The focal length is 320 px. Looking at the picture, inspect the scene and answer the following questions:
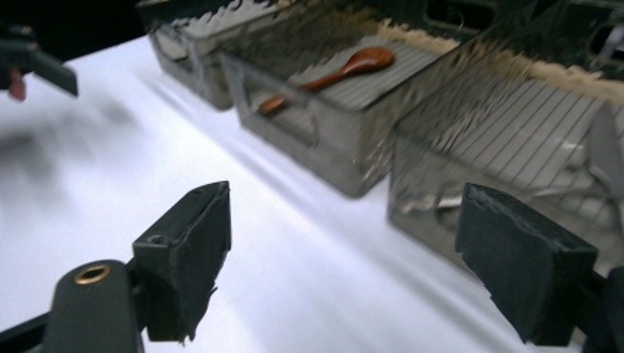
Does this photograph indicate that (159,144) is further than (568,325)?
Yes

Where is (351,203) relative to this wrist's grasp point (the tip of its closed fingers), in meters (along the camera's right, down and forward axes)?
(0.019, 0.013, 0.114)

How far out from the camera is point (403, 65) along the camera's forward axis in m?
0.364

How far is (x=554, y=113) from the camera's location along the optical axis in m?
0.280

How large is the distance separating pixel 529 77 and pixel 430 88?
0.606 feet

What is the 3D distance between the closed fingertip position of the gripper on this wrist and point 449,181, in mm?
69

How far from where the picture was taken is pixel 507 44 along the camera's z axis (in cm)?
24.0

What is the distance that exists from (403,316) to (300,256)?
69 millimetres

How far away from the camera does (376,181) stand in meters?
0.234

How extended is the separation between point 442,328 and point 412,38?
348mm

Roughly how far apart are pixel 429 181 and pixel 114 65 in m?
0.458

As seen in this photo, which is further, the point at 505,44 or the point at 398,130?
the point at 505,44

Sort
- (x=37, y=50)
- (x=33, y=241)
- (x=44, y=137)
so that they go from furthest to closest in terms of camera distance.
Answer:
(x=44, y=137) > (x=37, y=50) > (x=33, y=241)

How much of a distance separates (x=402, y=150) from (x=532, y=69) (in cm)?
24.9

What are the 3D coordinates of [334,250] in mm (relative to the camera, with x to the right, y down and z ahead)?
(15, 47, 201)

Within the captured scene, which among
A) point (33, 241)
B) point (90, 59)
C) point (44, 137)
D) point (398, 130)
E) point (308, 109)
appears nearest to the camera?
point (398, 130)

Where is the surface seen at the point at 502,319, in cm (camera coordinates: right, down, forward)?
(9.8, 7.4, 16.3)

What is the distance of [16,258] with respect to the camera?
222 millimetres

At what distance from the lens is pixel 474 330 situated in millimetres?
161

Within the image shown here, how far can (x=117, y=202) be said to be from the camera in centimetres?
25.0

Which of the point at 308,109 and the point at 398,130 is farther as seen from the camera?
the point at 308,109

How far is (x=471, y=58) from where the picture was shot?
225mm

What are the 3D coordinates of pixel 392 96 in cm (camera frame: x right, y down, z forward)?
(4.7, -4.7, 18.7)

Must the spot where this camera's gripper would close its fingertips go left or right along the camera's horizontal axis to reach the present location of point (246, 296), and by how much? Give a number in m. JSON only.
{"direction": "left", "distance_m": 0.047}

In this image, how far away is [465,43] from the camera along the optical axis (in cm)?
21.6

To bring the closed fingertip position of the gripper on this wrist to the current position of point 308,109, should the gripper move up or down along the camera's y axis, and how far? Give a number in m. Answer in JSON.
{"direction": "up", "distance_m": 0.048}

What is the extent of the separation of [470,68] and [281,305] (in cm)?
19.0
